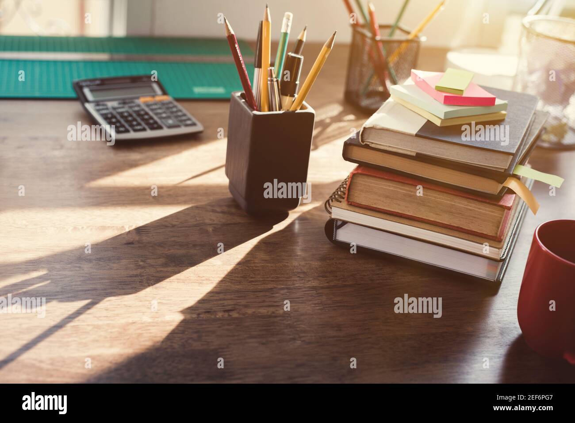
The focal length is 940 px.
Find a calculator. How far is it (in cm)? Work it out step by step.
Position in the image: (134, 108)
Edges: (74, 88), (202, 127)
Span in the image = sqrt((202 - 74)^2 + (127 - 88)^2) = 134 px
Physical span ≈ 15.7 cm
Depth = focal length * physical span / span in the image = 940 * 15.7 / 134 = 110.1 cm
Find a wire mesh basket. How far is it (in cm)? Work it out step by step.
Position in the image: (377, 70)
Edges: (353, 104), (402, 28)
Span in the image = sqrt((402 - 353)^2 + (104 - 28)^2) = 90 px
Physical span ≈ 11.5 cm
Depth = focal length * physical span / span in the image = 940 * 11.5 / 90 = 120.1 cm
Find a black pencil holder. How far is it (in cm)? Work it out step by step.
Position in the image: (268, 156)
Edges: (268, 112), (268, 214)
Span in the image = 214 - 112 = 102 px
Physical span ≈ 9.7 cm
Depth = focal length * physical span / span in the image = 940 * 9.7 / 102 = 89.4 cm
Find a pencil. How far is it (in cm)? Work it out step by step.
Position in the image: (266, 58)
Edges: (264, 111), (266, 5)
Span in the image = sqrt((266 - 264)^2 + (111 - 5)^2) = 106 px
Physical span ≈ 10.1 cm
Depth = focal length * physical span / span in the image = 940 * 10.1 / 106 = 89.6 cm
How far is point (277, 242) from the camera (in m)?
0.885
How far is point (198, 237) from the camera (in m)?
0.882
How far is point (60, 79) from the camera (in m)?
1.192
